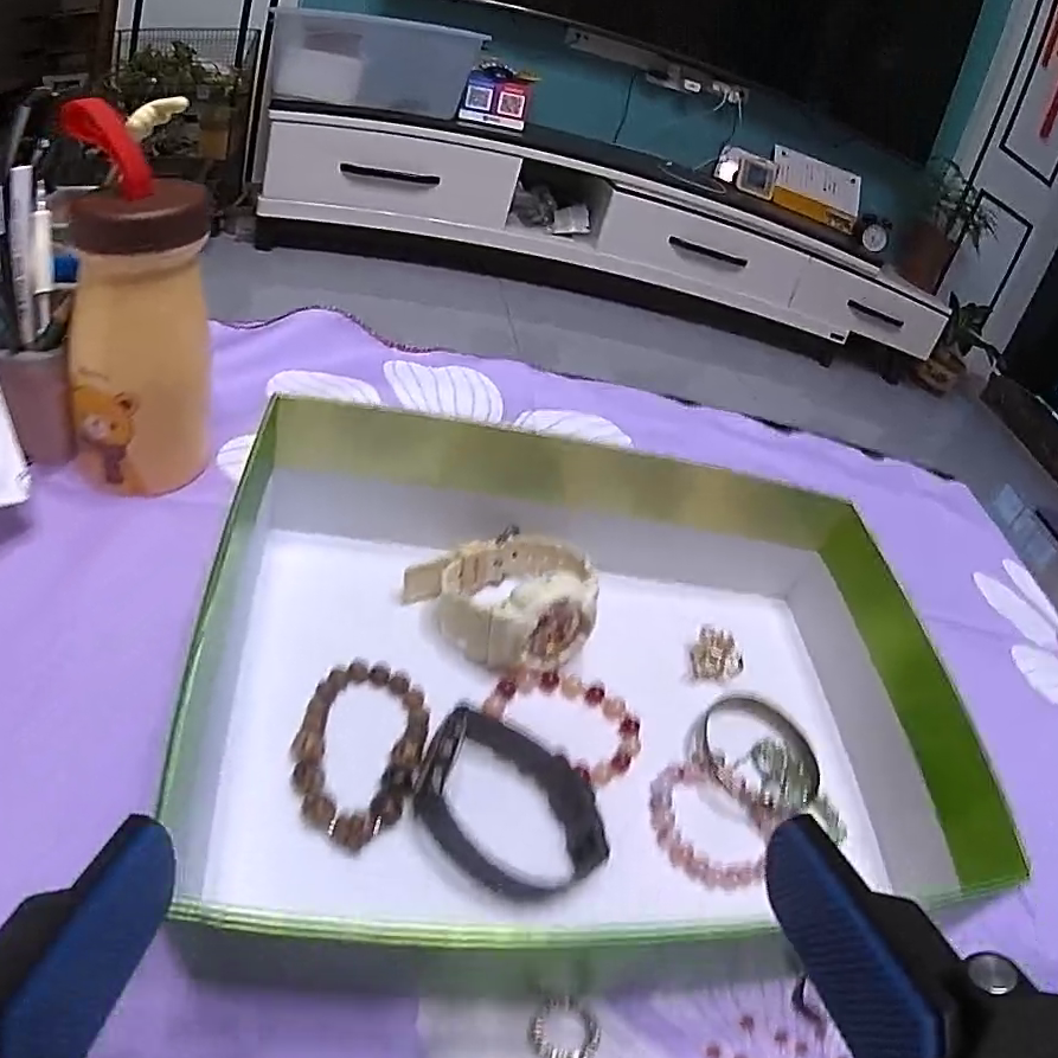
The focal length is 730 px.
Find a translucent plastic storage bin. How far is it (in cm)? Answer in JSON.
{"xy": [332, 55], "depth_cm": 126.7}
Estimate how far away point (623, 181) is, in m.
1.52
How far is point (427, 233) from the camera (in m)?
1.60
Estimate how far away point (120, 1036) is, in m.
0.17
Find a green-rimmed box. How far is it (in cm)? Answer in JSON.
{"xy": [345, 493], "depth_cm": 30.8}
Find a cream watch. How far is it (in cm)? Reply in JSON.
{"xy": [542, 622], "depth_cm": 28.1}
